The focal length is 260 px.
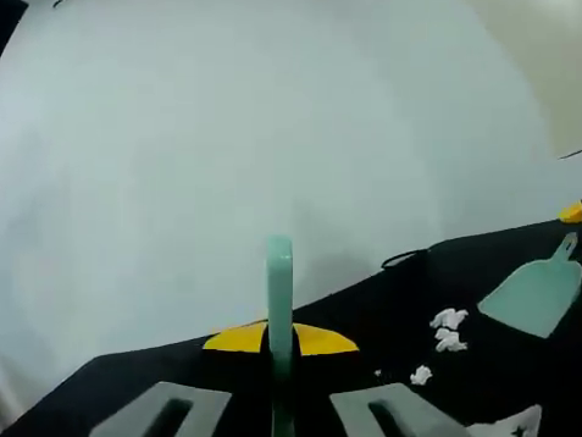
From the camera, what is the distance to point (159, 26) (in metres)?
0.62

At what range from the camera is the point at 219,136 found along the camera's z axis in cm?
66.3

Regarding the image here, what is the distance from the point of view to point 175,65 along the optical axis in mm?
634

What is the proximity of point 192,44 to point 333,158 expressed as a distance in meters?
0.60

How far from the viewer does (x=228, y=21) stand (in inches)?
27.77

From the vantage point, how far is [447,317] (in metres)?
0.29

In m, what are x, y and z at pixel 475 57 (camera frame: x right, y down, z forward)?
(0.554, -0.462, 0.503)

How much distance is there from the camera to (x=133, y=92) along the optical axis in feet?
1.93

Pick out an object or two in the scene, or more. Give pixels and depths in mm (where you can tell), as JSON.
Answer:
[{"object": "green dustpan", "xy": [533, 293]}, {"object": "larger white scrap", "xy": [503, 435]}, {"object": "thin green handle", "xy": [280, 296]}, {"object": "black bench", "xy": [371, 320], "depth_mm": 425}]

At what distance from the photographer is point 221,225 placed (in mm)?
643

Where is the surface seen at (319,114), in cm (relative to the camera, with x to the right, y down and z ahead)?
(9.1, -32.9, 76.7)

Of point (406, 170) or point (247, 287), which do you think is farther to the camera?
point (406, 170)

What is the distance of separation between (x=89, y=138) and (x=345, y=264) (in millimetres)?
831

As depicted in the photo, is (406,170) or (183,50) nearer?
(183,50)

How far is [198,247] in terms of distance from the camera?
0.62 meters

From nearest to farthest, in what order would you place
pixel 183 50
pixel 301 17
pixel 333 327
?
1. pixel 333 327
2. pixel 183 50
3. pixel 301 17

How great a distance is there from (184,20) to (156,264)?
81.8cm

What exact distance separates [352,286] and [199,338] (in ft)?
1.46
